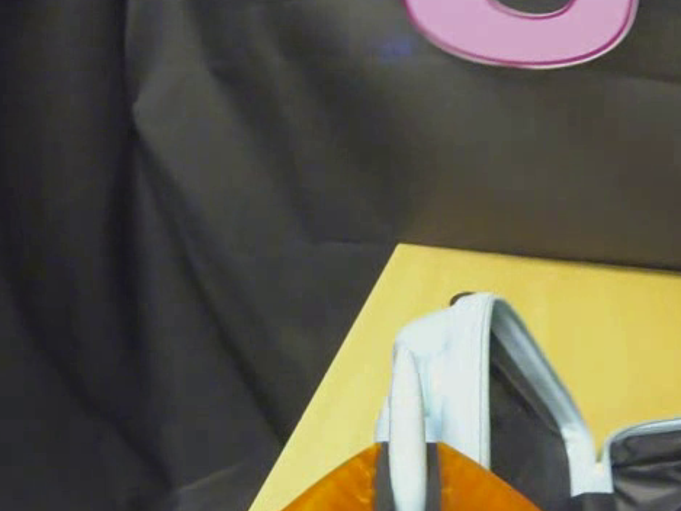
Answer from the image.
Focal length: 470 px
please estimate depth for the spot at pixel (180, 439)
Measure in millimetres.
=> 793 mm.
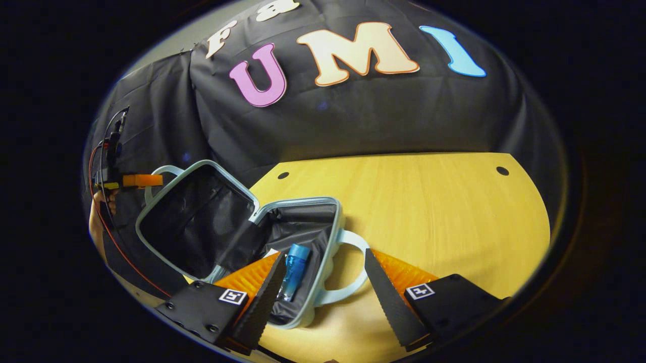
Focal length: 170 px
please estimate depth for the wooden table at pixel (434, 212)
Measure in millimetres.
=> 325 mm.
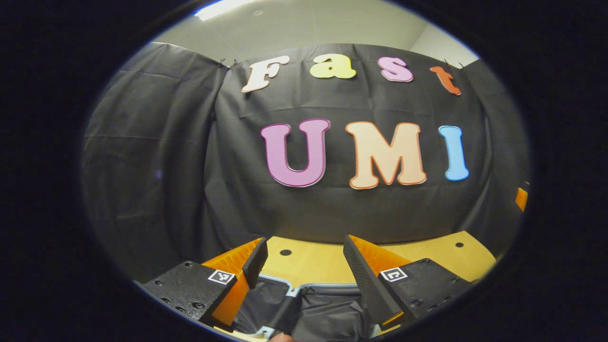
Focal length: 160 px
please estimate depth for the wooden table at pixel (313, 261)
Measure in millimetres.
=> 517 mm.
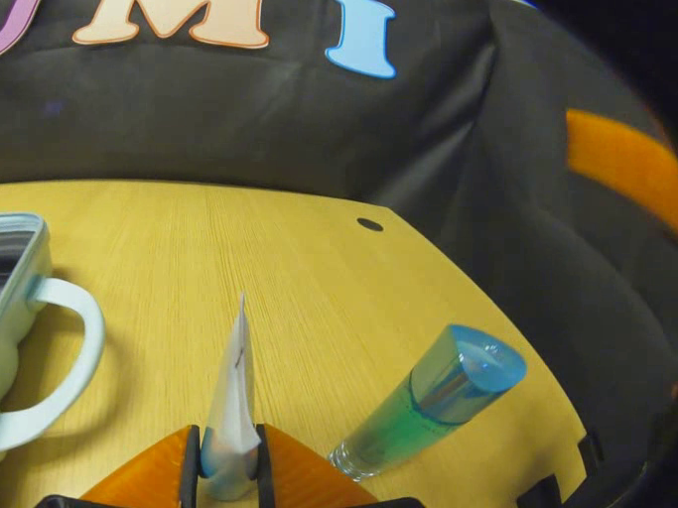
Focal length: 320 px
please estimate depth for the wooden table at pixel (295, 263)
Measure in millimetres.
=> 384 mm.
